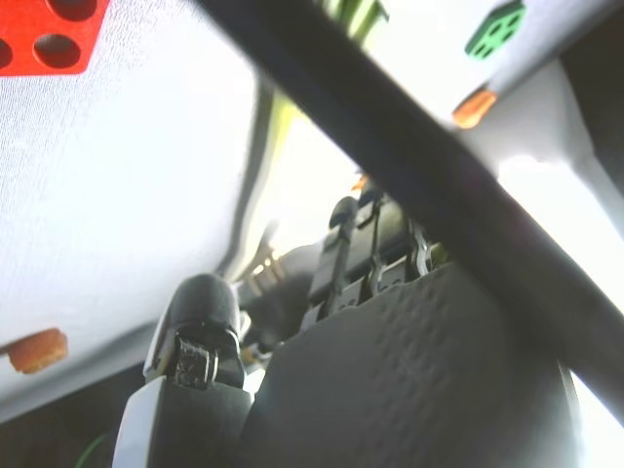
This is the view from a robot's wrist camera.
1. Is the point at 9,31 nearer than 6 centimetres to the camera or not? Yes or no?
no
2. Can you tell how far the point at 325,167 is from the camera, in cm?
I'd say 31.9 centimetres.
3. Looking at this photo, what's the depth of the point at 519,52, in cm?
Somewhere near 32.3 centimetres.
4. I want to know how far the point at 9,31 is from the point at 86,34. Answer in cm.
Estimated: 2.0 centimetres.
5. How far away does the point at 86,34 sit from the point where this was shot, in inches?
About 3.9 inches.
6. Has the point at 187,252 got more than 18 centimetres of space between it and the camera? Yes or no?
yes
